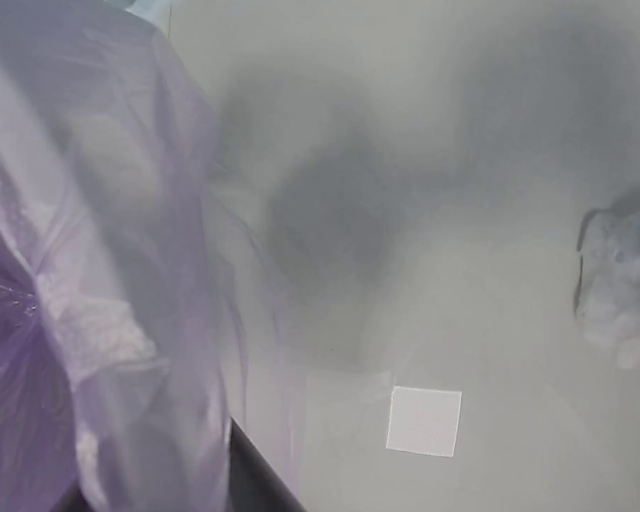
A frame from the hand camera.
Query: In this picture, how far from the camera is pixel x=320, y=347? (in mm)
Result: 351 mm
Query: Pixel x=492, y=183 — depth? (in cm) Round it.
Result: 31 cm
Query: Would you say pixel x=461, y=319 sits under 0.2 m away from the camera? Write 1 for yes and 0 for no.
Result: 0
